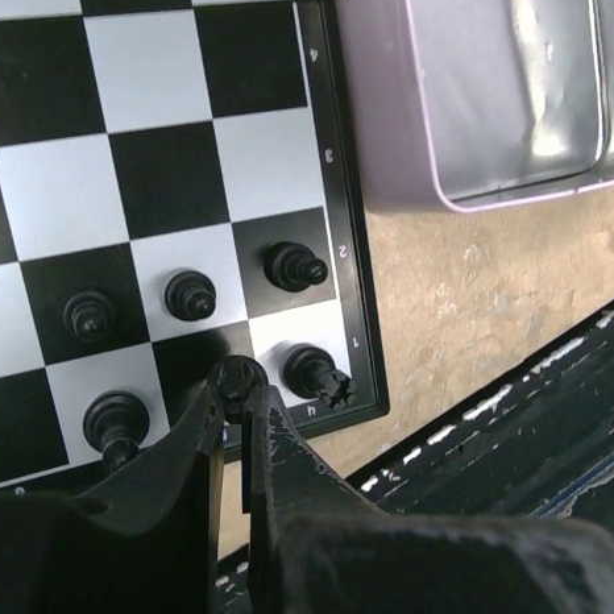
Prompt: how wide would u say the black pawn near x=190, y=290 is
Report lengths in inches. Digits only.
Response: 0.6

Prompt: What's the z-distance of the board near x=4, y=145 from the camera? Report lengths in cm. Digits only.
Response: 15.6

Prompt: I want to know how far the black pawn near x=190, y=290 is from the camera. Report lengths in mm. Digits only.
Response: 168

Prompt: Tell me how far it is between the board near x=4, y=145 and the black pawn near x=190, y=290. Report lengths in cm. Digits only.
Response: 6.5

